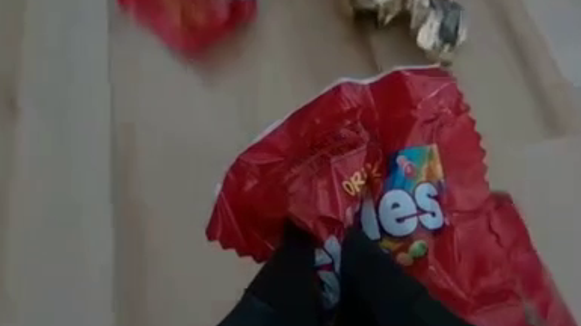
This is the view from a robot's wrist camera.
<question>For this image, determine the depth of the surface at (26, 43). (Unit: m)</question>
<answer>0.256 m</answer>
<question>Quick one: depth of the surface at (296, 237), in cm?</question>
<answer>9.9 cm</answer>
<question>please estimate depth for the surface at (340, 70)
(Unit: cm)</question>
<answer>25.5 cm</answer>
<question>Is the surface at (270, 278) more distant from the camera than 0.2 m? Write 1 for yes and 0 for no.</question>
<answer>0</answer>
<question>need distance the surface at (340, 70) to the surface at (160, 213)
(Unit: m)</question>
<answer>0.116 m</answer>
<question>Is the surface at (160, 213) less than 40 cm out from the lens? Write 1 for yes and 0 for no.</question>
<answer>1</answer>
